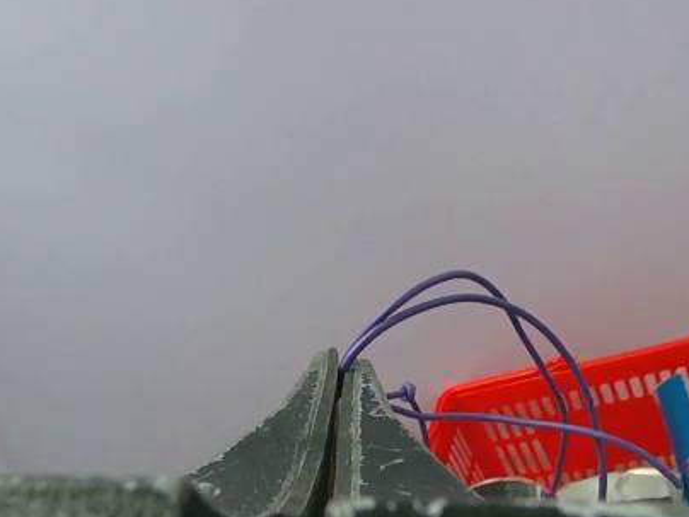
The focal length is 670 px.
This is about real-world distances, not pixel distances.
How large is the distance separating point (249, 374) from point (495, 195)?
332 millimetres

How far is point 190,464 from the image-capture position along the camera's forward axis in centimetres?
76.2

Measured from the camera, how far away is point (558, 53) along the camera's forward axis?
0.684m

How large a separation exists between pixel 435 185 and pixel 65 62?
1.243 feet

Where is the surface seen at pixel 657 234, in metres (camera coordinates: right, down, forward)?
(0.358, -0.027, 0.748)

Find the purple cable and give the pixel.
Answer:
[466, 299]

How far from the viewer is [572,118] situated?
70.3 centimetres

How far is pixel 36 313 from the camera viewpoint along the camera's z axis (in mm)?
702

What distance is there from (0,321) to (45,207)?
13.2 centimetres

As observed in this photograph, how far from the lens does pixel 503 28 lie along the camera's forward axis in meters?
0.672

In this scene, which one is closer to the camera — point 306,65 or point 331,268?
point 306,65

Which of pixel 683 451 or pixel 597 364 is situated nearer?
pixel 683 451

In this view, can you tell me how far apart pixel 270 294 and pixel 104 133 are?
228 mm

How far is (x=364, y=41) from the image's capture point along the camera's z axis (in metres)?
0.663

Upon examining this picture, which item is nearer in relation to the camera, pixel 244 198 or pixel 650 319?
pixel 244 198

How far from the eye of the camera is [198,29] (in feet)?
2.121

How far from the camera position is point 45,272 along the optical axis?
0.694 m

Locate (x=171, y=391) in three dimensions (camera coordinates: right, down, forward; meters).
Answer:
(-0.190, 0.147, 0.735)
